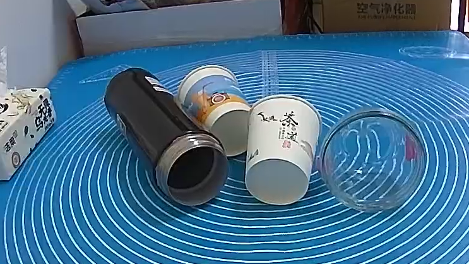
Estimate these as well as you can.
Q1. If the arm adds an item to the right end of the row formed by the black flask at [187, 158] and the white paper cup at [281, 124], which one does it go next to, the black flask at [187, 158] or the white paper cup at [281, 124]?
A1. the white paper cup

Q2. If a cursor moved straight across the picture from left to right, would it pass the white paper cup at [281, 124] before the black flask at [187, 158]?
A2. no

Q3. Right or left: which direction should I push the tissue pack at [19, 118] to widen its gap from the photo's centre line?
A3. left

